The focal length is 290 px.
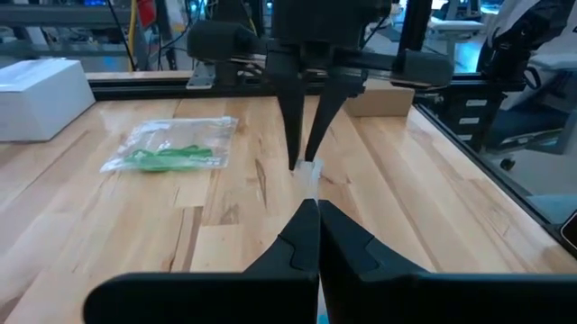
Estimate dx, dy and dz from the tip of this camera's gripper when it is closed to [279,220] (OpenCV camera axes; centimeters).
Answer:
(-2.3, 4.1, 20.6)

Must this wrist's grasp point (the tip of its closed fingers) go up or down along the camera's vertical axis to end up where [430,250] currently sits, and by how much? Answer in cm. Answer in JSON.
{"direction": "down", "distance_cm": 6.5}

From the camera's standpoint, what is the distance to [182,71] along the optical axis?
2.288ft

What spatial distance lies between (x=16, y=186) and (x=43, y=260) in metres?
0.151

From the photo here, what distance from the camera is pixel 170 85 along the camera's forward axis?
1.975ft

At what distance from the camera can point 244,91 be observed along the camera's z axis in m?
0.591

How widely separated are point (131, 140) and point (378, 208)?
0.374 metres

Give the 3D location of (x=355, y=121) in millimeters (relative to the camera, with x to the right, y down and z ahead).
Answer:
(113, -75, 509)

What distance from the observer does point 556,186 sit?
4.173 ft

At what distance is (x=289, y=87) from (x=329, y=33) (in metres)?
0.048

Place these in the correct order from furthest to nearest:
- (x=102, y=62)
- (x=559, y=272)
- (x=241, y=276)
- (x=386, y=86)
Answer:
(x=102, y=62) > (x=386, y=86) > (x=559, y=272) > (x=241, y=276)

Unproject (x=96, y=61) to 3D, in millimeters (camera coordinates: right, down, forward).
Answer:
(-1820, -966, 2700)

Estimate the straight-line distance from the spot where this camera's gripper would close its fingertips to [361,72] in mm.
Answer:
140

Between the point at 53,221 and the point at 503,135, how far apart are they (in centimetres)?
133.5

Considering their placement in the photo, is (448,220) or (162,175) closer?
(448,220)

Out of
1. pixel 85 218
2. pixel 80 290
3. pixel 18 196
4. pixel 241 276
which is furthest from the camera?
pixel 18 196

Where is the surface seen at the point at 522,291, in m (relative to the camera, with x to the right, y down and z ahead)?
(0.028, 0.015, 0.035)

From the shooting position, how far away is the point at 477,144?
70.0 cm

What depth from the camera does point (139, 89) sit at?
582 millimetres

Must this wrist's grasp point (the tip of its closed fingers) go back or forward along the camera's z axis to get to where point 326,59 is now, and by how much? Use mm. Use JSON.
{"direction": "forward", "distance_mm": 100}

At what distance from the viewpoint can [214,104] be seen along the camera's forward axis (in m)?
0.563

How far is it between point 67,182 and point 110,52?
283.3cm

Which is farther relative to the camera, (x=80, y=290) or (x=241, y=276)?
(x=80, y=290)

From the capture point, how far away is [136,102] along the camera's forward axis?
569mm

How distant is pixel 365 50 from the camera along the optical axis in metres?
0.210

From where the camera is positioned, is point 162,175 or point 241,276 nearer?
point 241,276

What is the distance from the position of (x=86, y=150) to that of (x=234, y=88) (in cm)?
28.2
